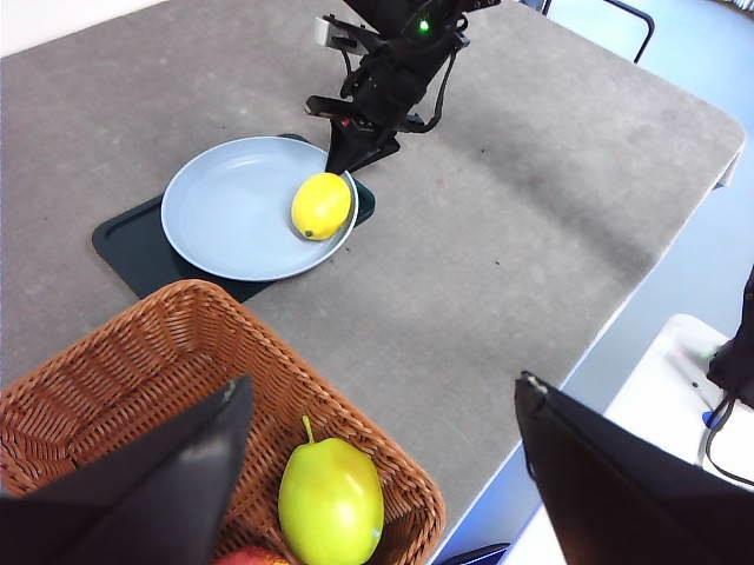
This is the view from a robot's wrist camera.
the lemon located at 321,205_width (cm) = 5.7
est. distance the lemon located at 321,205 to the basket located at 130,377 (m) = 0.237
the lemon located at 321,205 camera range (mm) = 545
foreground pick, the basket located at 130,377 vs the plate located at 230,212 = basket
